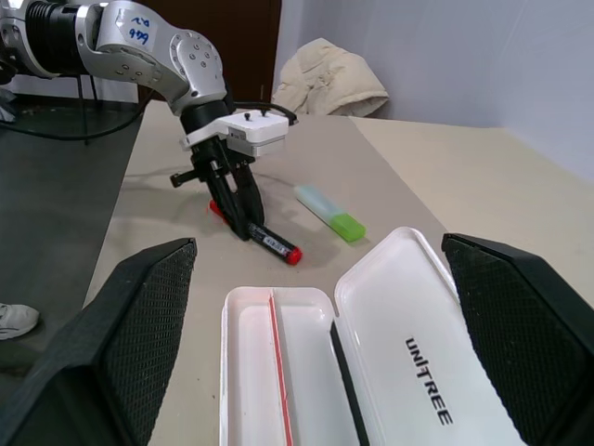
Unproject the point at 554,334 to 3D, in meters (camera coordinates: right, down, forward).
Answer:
(0.045, 0.019, 0.062)

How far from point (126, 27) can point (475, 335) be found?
323 millimetres

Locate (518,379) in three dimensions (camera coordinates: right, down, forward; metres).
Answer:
(0.044, 0.031, 0.071)

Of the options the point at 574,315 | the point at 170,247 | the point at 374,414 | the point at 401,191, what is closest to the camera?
the point at 574,315

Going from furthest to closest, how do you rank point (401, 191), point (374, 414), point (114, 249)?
point (401, 191) → point (114, 249) → point (374, 414)

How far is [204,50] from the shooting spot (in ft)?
1.08

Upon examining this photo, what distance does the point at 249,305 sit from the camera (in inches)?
11.85

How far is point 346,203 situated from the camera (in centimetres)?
46.5

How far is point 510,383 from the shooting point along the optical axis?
2.90 inches

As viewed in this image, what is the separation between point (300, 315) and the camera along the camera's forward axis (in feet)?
0.99

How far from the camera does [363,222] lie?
1.425 feet

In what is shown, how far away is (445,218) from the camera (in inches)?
18.59

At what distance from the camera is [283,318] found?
0.978 ft

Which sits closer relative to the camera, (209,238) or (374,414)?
(374,414)

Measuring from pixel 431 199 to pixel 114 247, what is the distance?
0.40m

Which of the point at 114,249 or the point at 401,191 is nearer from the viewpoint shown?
the point at 114,249

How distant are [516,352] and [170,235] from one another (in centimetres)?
32.6

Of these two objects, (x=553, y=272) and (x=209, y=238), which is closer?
(x=553, y=272)

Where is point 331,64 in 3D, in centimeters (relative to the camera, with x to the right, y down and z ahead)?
(12.3, -50.3, 115.5)

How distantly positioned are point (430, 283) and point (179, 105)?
26.5cm

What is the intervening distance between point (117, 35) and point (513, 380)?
33.2 centimetres

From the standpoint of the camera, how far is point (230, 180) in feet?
1.36

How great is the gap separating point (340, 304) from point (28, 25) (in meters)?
0.34
